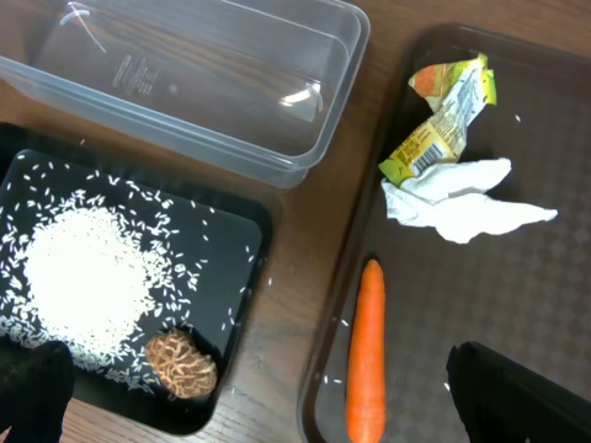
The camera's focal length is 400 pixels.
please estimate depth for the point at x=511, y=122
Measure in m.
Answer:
0.387 m
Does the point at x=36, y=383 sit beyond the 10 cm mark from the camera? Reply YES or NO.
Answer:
NO
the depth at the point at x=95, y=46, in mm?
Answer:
386 mm
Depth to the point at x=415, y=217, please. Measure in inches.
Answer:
13.6 in
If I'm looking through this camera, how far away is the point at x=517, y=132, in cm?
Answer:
38.5 cm
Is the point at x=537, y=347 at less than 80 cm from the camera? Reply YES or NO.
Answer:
YES
